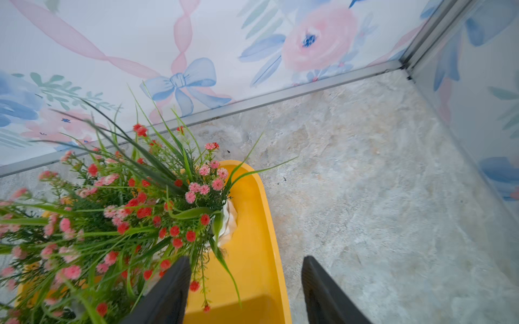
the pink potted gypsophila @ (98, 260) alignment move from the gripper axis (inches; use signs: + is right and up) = [-5.4, -2.4]
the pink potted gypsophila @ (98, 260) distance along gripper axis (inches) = 1.8
